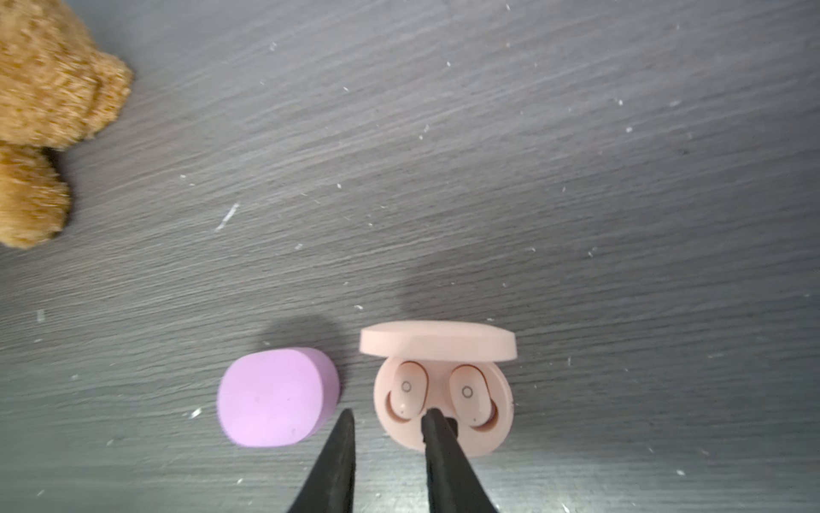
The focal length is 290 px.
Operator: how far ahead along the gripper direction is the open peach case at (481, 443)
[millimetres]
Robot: About 10 millimetres.
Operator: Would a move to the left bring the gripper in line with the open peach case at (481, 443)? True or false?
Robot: False.
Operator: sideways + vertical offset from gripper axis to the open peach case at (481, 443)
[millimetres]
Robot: 38 millimetres right and 28 millimetres down.
